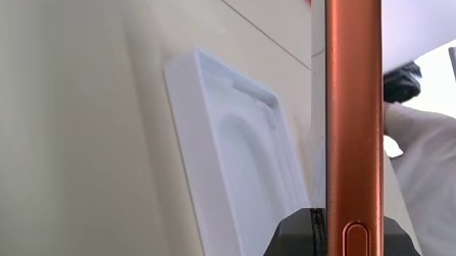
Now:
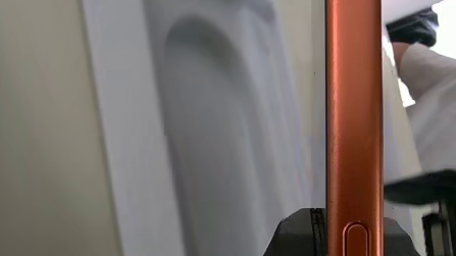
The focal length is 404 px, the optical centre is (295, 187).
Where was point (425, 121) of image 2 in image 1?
[411, 172]
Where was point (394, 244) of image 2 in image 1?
on the gripper
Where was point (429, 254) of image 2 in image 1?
out of view
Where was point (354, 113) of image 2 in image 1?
moved
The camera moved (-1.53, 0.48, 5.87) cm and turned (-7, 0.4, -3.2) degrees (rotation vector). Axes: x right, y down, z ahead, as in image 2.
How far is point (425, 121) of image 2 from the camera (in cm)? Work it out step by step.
Same point in image 1: (411, 172)
Lens distortion: small
With the camera's turn undone = (411, 172) rotated by (7, -0.4, 3.2) degrees = (411, 129)
Parallax in x = 411 - 425 = -14 px
Pixels from centre = 411 - 295 = 116 px
Depth = (focal length · move right - pixels from centre · move ahead) / parallax = (404 · (-1.53) - 116 · 5.87) / (-14) = (-618.12 - 680.92) / (-14) = -1299.04 / (-14) = 92.8 cm
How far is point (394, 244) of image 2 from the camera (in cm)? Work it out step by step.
Same point in image 1: it moves with the camera, so can't triangulate
Depth ≈ 7.7 cm
